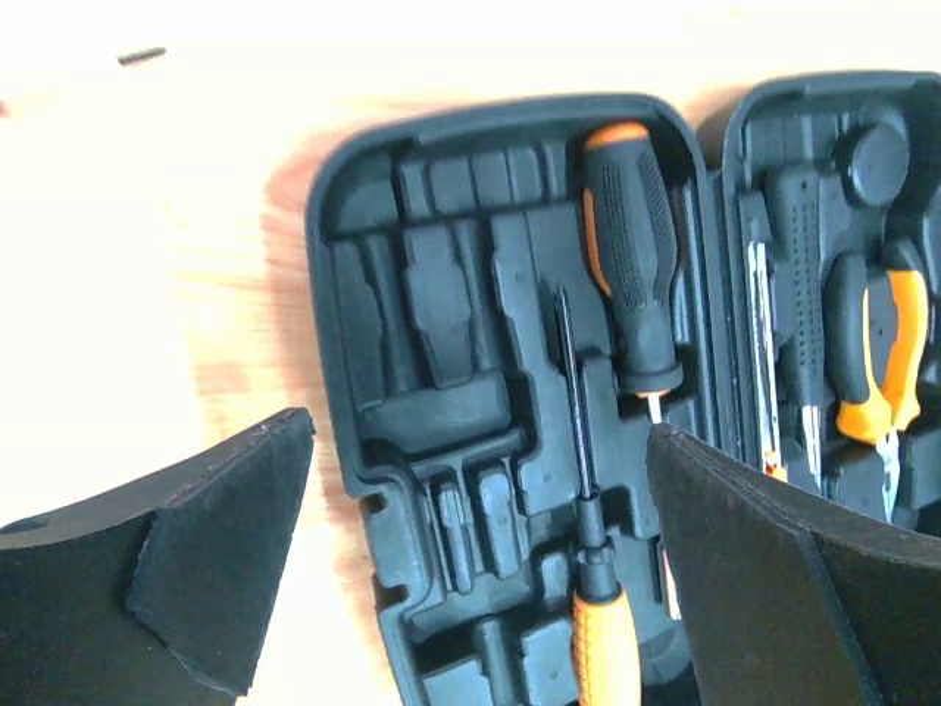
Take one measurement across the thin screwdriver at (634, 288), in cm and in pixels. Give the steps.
Physical size ≈ 9.9 cm
Opposite edges: (620, 124), (645, 399)
Size in pixels = √((645 − 620)² + (399 − 124)²) = 276 px
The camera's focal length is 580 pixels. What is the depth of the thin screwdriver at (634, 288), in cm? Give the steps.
Depth = focal length × physical size ÷ size in pixels = 580 × 9.9 ÷ 276 = 20.8 cm
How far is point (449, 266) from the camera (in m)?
0.18
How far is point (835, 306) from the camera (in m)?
0.25
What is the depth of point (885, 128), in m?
0.25
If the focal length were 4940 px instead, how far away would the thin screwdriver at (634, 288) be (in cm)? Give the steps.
Depth = focal length × physical size ÷ size in pixels = 4940 × 9.9 ÷ 276 = 177.2 cm
